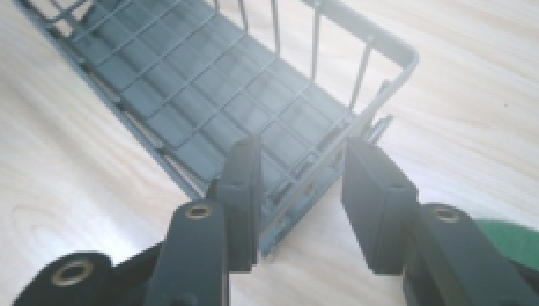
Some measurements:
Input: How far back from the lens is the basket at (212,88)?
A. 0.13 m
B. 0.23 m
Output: B
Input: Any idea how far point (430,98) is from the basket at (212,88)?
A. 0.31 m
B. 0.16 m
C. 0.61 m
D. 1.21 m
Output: B
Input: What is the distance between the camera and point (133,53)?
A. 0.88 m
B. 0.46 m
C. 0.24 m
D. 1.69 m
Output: C
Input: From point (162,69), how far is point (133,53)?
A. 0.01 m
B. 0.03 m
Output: B
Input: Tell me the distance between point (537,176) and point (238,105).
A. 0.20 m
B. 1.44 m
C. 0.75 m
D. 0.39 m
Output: A
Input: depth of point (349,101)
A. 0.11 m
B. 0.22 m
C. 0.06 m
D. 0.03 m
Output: B
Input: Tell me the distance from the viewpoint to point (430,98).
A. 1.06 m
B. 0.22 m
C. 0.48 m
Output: B
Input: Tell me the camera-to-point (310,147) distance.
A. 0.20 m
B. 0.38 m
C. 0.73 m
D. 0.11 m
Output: A
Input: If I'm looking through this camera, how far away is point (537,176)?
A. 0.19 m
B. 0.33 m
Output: A
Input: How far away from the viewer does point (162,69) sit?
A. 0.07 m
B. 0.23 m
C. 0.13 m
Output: B
